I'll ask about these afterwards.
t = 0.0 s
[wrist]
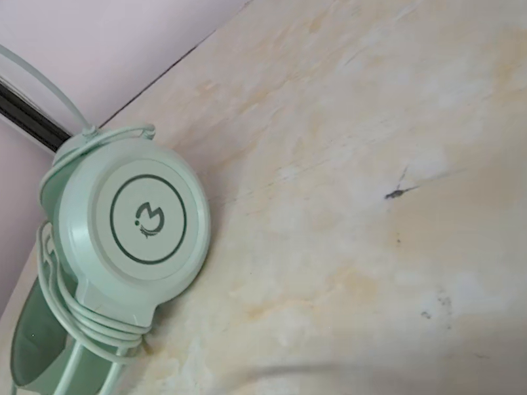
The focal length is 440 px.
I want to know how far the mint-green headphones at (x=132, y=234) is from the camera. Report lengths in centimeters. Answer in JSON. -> {"value_cm": 25.0}
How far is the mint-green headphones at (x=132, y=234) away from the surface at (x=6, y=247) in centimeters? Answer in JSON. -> {"value_cm": 49.9}
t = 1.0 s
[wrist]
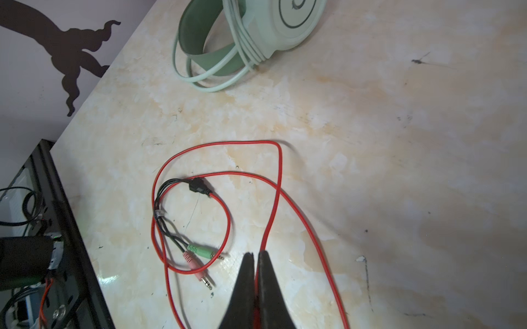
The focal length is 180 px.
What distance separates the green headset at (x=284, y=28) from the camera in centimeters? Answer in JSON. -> {"value_cm": 20.1}
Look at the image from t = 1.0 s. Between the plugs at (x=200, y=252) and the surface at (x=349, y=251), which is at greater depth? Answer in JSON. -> {"value": "plugs at (x=200, y=252)"}
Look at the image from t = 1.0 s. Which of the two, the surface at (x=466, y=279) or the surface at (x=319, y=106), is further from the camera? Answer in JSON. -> {"value": "surface at (x=319, y=106)"}
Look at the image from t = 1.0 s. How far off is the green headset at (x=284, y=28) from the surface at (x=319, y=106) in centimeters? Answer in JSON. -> {"value_cm": 8.8}
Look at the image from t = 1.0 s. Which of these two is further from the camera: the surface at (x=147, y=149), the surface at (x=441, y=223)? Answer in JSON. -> {"value": "surface at (x=147, y=149)"}
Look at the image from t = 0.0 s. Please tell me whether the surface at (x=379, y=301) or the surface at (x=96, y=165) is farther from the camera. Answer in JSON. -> {"value": "surface at (x=96, y=165)"}
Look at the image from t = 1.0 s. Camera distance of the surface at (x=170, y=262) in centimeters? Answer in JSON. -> {"value_cm": 21.7}
